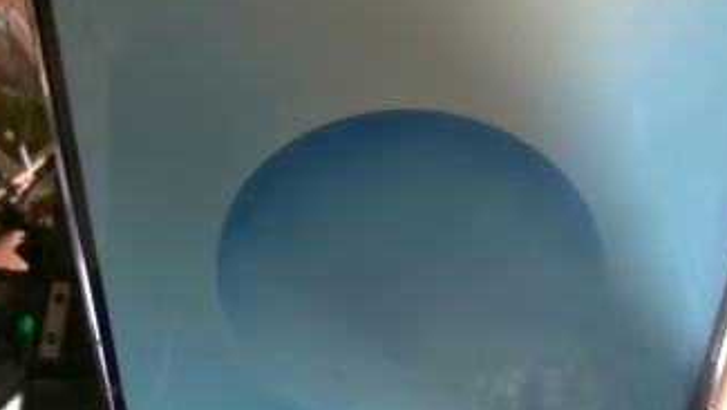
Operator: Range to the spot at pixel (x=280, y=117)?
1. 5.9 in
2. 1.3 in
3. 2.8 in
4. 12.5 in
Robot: 3
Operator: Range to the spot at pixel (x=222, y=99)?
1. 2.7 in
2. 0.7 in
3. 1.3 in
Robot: 1
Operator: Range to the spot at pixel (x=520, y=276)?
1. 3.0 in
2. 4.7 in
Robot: 1
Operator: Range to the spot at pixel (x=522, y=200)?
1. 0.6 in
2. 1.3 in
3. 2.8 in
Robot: 3
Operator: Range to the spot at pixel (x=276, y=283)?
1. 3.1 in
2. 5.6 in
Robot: 1
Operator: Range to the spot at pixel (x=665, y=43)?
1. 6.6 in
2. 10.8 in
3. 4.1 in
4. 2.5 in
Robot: 4
